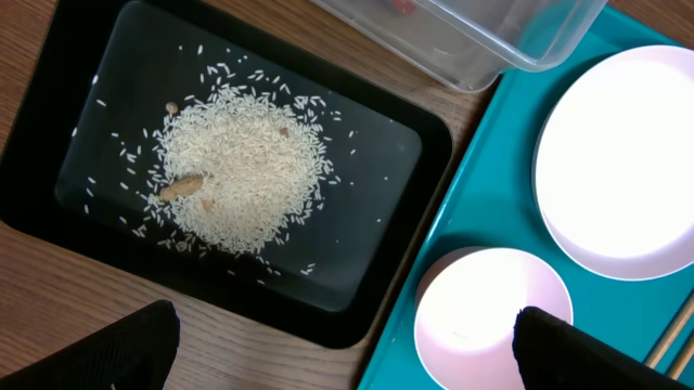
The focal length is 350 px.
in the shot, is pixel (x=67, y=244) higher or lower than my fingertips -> higher
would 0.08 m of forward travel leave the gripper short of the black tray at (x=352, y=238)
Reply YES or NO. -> YES
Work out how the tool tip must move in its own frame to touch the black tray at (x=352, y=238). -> right: 0.004 m / down: 0.087 m / forward: 0.173 m
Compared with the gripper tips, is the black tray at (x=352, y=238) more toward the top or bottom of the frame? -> top
